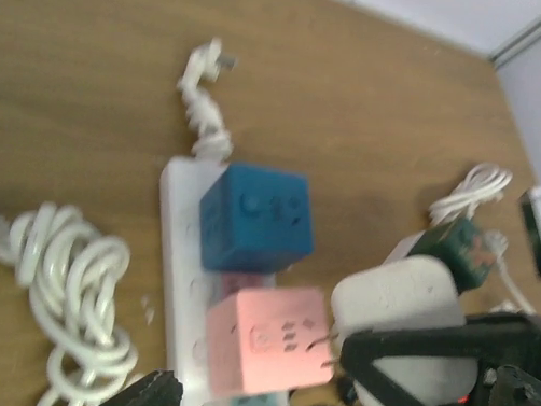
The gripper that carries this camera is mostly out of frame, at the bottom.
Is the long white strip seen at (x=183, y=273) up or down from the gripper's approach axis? down
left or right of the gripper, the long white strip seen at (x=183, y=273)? left
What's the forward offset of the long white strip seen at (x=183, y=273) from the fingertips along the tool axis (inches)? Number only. 7.2
